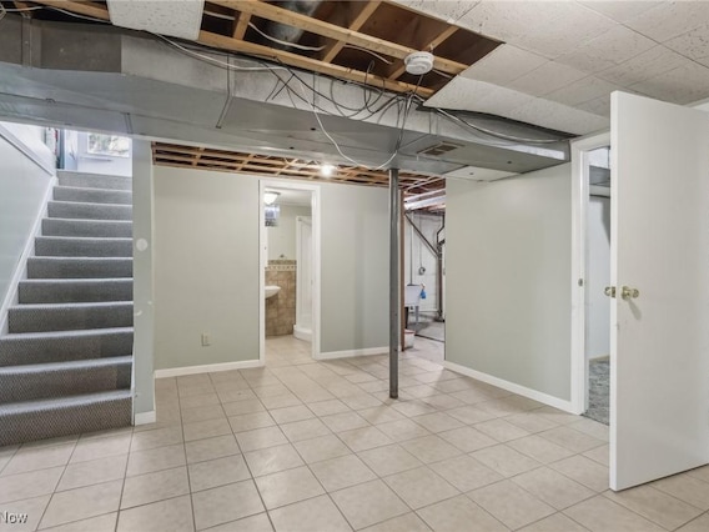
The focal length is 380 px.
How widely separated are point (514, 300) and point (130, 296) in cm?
380

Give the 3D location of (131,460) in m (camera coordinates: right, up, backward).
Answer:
(-1.42, -1.24, -2.44)

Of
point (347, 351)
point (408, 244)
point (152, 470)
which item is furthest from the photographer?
point (408, 244)

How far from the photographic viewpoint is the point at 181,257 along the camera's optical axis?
4334 mm

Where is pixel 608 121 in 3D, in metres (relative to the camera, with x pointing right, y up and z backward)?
(1.93, 1.10, -2.88)

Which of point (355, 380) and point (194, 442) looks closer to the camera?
point (194, 442)

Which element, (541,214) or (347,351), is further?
(347,351)

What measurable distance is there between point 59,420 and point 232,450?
1301 millimetres

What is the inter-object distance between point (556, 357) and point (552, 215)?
1269mm

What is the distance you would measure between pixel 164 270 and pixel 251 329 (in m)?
1.19

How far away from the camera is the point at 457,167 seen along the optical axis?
11.8 ft

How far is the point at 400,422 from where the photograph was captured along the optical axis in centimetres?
302

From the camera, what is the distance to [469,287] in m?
4.26

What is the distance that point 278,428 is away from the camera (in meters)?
2.90

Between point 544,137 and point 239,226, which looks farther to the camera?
point 239,226

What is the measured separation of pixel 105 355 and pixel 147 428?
0.84 metres

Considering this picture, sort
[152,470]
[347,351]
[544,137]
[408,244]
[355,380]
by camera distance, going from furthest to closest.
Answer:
1. [408,244]
2. [347,351]
3. [355,380]
4. [544,137]
5. [152,470]

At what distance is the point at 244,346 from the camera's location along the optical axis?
460 centimetres

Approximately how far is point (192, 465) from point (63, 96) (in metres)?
2.23

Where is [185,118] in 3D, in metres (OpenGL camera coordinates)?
(-1.03, 0.91, -2.34)

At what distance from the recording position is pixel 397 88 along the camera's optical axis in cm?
241

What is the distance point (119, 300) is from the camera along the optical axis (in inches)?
148

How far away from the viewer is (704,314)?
7.97ft
